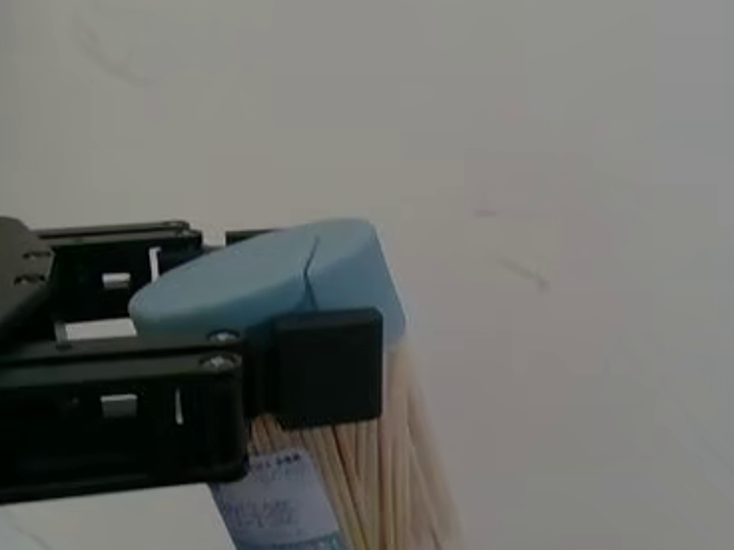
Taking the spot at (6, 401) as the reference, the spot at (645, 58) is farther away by 26 centimeters.
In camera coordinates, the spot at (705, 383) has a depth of 35 centimeters.
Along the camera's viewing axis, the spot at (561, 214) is 40 centimeters out.
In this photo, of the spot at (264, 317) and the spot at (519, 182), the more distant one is the spot at (519, 182).
